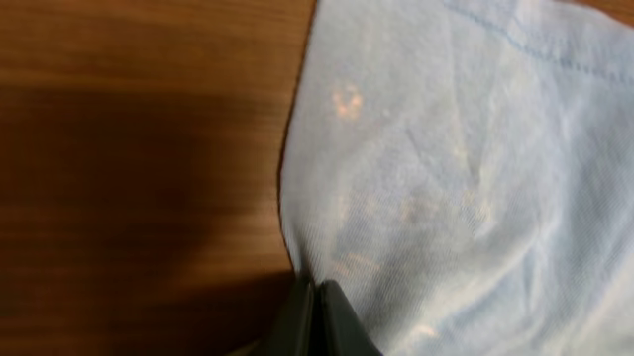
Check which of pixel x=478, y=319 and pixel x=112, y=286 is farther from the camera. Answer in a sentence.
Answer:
As for pixel x=478, y=319 and pixel x=112, y=286, the farther away is pixel x=478, y=319.
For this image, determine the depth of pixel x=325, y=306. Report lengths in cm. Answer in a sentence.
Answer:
The camera is separated from pixel x=325, y=306 by 7.3 cm.
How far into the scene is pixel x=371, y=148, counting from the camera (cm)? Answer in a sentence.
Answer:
Pixel x=371, y=148 lies at roughly 10.4 cm from the camera.
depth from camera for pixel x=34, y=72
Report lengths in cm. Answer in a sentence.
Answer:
Pixel x=34, y=72 sits 8.4 cm from the camera.
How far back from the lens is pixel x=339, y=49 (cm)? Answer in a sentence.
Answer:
Pixel x=339, y=49 appears at a camera distance of 10.1 cm.
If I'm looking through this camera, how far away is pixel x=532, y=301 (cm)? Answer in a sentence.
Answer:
Along the camera's viewing axis, pixel x=532, y=301 is 11.8 cm out.
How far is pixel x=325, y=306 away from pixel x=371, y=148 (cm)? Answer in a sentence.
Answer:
The actual distance between pixel x=325, y=306 and pixel x=371, y=148 is close to 5.2 cm.
